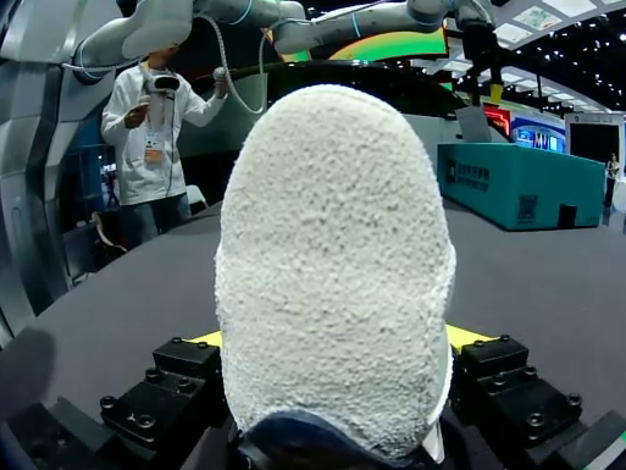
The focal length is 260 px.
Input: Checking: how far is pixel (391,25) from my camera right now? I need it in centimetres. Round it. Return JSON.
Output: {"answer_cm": 48}
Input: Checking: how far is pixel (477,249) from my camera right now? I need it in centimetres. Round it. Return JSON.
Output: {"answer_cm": 28}
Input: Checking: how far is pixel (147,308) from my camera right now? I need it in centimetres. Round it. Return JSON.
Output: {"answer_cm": 20}
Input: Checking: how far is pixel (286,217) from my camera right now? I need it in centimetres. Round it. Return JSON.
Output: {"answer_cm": 6}
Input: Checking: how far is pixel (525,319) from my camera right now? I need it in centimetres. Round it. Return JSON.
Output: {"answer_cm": 14}
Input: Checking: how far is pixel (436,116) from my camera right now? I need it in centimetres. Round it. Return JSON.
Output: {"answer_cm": 222}
